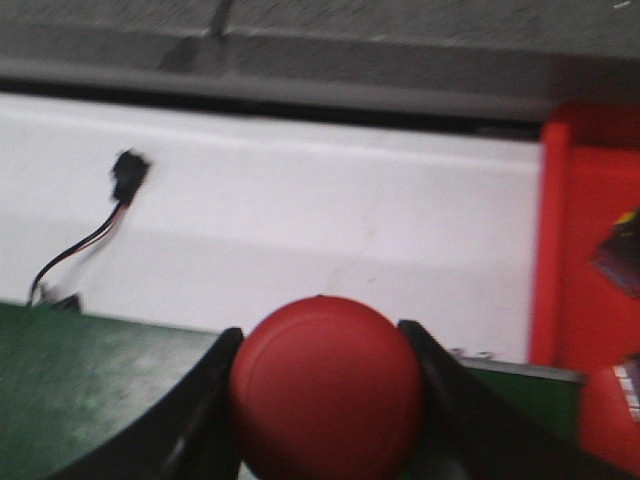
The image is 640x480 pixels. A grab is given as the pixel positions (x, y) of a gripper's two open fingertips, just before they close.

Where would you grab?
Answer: [[105, 171], [151, 186]]

